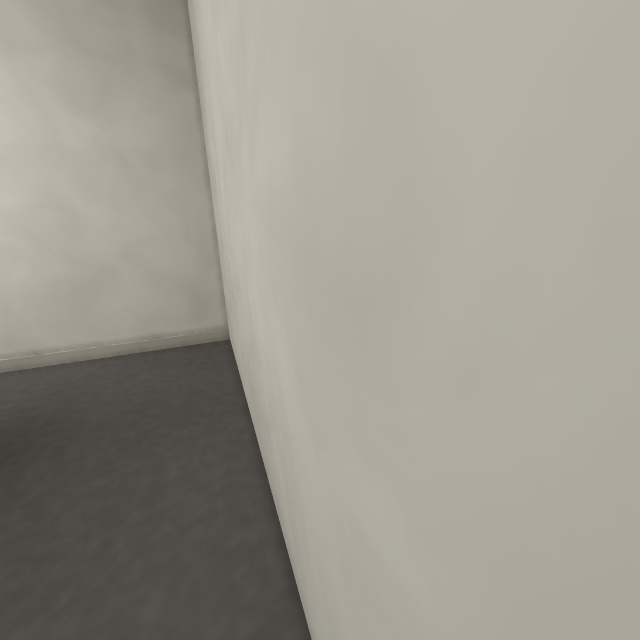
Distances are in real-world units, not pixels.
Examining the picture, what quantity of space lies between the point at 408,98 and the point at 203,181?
7.050ft

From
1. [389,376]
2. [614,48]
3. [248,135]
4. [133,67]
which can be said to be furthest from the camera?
[133,67]

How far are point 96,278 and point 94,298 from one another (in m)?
0.130

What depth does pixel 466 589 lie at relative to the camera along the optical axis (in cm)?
13.5

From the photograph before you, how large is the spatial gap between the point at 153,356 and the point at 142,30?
189.5 cm

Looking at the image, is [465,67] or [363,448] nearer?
[465,67]

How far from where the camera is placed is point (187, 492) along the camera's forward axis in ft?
2.888

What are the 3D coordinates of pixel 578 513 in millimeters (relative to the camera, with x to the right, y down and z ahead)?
(75, 56, 86)

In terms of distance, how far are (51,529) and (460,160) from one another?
1.185 metres

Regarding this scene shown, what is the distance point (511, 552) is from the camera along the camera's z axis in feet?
0.359

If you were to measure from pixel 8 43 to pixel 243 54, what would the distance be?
6.780ft

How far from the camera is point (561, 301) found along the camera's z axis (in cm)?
8.3

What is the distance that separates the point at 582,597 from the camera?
88 mm

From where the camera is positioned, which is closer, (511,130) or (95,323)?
(511,130)

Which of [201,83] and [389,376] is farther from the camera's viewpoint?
[201,83]

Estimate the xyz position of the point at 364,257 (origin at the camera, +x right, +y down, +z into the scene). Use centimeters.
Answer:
(2.7, -3.9, 18.3)

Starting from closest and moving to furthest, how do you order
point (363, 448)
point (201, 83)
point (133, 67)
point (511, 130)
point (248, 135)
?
point (511, 130) → point (363, 448) → point (248, 135) → point (201, 83) → point (133, 67)

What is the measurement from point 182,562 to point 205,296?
1687mm

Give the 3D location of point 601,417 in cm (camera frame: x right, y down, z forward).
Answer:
(7.4, 2.6, 7.8)

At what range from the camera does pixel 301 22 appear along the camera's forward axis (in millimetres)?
226

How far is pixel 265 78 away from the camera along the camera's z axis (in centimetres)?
34.3

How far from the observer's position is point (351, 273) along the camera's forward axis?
202 millimetres

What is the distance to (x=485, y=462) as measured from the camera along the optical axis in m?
0.115
